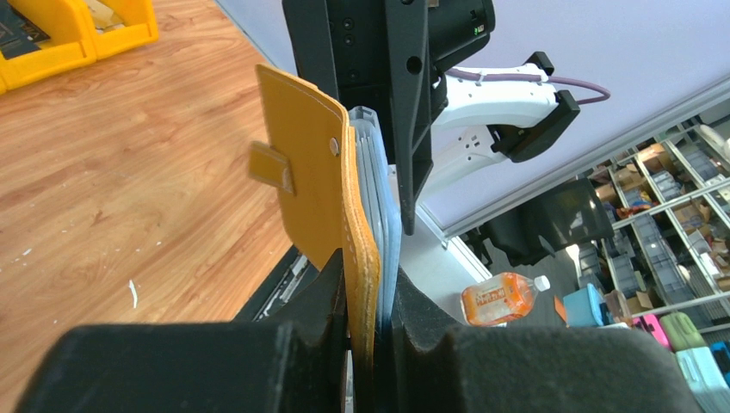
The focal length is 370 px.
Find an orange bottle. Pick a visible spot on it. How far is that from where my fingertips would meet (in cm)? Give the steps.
Where the fingertips would meet: at (369, 256), depth: about 14.9 cm
Orange bottle: at (498, 301), depth: about 83.6 cm
Forward = object depth - fingertip depth = 83.6 - 14.9 = 68.7 cm
Right of the fingertips: about 28.6 cm
Down from the fingertips: about 18.7 cm
Total distance = sqrt(forward^2 + right^2 + down^2) = sqrt(68.7^2 + 28.6^2 + 18.7^2) = 76.7 cm
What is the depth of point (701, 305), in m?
3.943
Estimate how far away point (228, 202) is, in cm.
57.9
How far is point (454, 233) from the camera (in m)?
1.006
